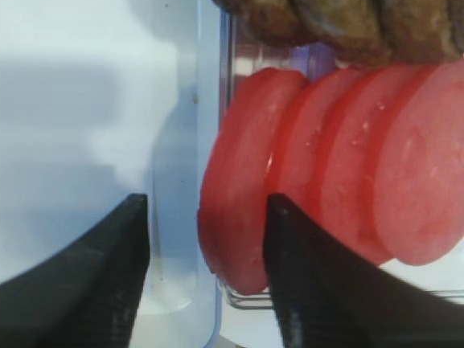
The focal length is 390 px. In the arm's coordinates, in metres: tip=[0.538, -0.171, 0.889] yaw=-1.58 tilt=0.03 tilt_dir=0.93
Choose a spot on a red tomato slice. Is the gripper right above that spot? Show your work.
Red tomato slice: at (232, 205)
Where the gripper would land: (207, 223)
Error right in the image ~ 0.007 m
Error up in the image ~ 0.010 m
Image right, in the arm's axes = (cos(yaw), sin(yaw)) = (cos(-1.58), sin(-1.58)) = (-0.009, -1.000)
Image up, in the arm's axes = (-sin(yaw), cos(yaw)) = (1.000, -0.009)
Move = error right * image right + error up * image up = 0.007 * (-0.009, -1.000) + 0.010 * (1.000, -0.009) = (0.010, -0.007) m
Goal = tip + move = (0.538, -0.171) + (0.010, -0.007) = (0.548, -0.178) m
Length of the move = sqrt(0.010**2 + (-0.007)**2) = 0.012 m
Lined up (within 0.02 m)? 0.012 < 0.02, so yes
